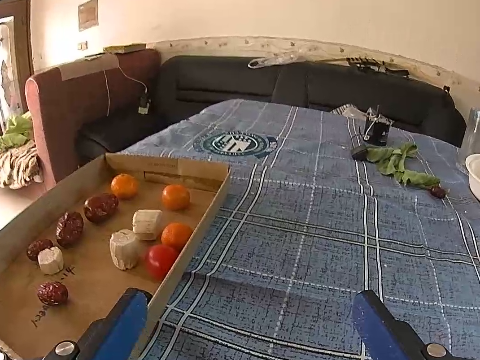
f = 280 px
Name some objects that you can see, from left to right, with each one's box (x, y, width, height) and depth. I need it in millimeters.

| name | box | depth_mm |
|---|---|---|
| dried red date | [26, 239, 28, 24] | 216 |
| dried red date | [37, 282, 31, 24] | 179 |
| white cylindrical food piece | [38, 247, 26, 28] | 205 |
| dried red date | [56, 212, 28, 35] | 244 |
| black leather sofa | [75, 56, 391, 107] | 1525 |
| dried red date | [84, 193, 35, 31] | 274 |
| white cylindrical food piece | [109, 229, 32, 41] | 217 |
| white cylindrical food piece | [132, 209, 30, 32] | 255 |
| red tomato | [145, 244, 33, 37] | 219 |
| green leafy vegetable | [367, 142, 73, 46] | 457 |

